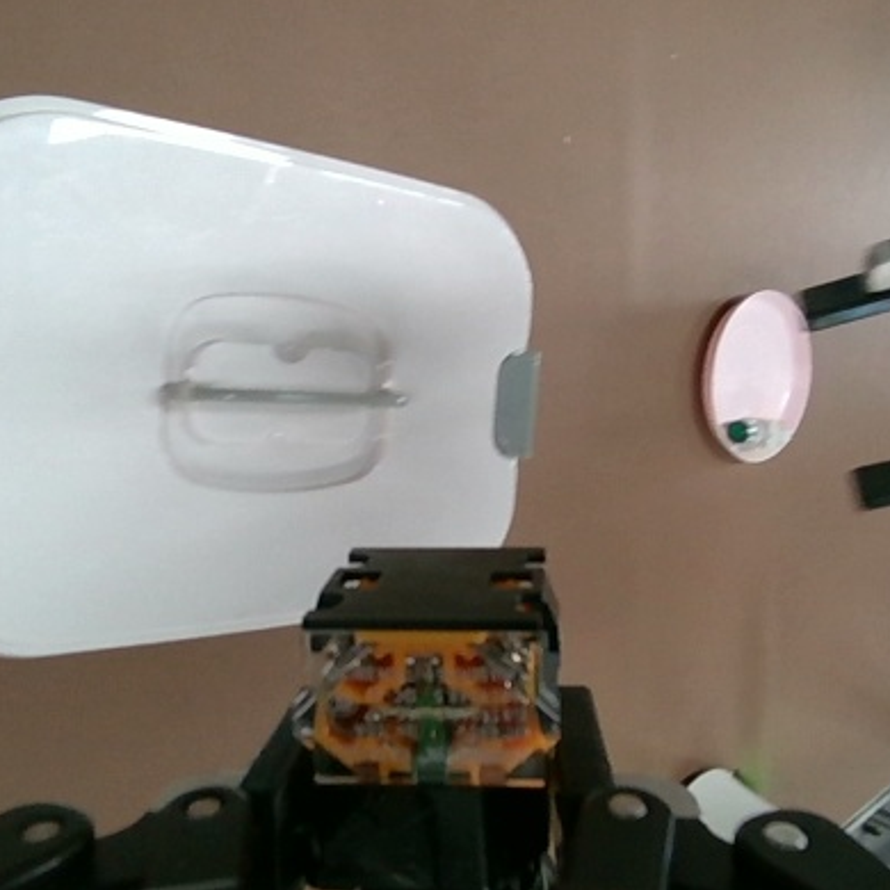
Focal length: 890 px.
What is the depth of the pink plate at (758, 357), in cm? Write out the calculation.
Physical size ≈ 18.1 cm
Edge pixels: (756, 293), (756, 462)
Size in the image = 462 - 293 = 169 px
Depth = focal length * physical size / size in the image = 890 * 18.1 / 169 = 95.3 cm
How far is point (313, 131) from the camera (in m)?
0.59
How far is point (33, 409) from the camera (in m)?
0.36
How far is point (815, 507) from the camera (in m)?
1.08
